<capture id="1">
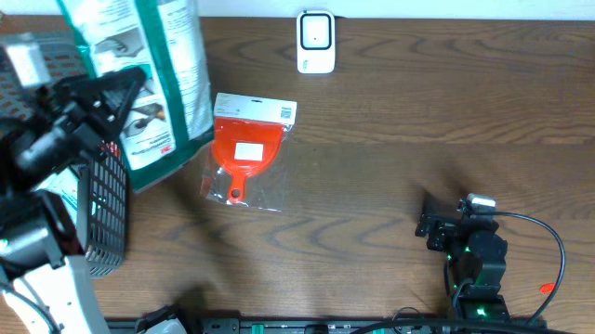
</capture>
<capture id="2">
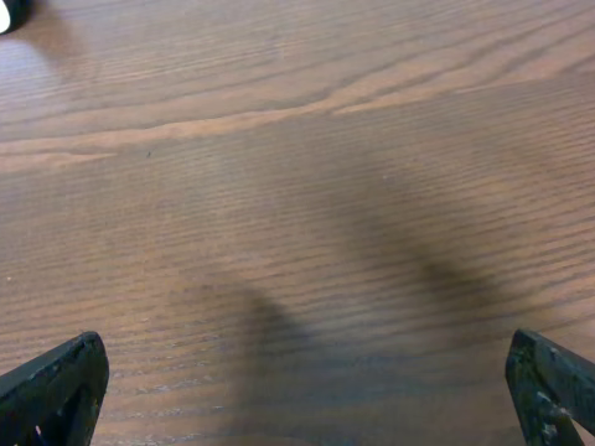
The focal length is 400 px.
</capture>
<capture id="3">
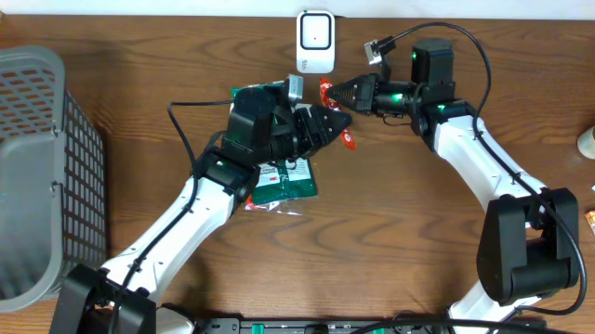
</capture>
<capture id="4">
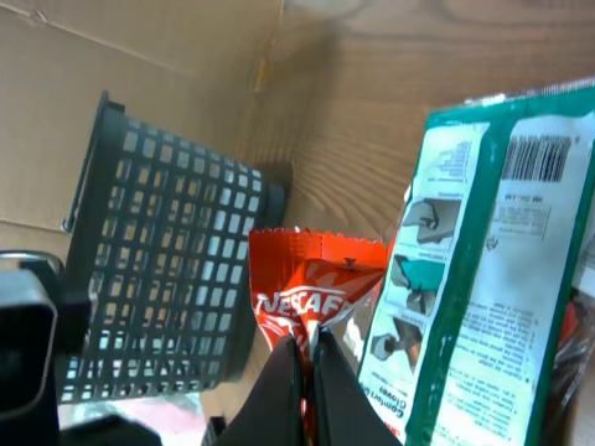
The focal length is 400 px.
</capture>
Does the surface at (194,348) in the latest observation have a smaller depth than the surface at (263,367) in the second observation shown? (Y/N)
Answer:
N.
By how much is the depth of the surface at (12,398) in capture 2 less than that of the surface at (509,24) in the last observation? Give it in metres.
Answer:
0.251m.
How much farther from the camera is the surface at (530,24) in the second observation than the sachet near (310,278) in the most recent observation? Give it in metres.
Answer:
0.181m.
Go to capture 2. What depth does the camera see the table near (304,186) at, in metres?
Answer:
0.220m.
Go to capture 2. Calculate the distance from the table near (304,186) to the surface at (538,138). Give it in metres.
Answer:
0.132m.
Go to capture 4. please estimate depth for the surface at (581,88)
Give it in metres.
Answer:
0.247m.
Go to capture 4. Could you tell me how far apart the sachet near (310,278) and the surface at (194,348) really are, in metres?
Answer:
0.524m.
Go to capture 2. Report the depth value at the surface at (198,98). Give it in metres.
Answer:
0.277m.
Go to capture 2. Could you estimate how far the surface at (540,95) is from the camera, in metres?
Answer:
0.239m.
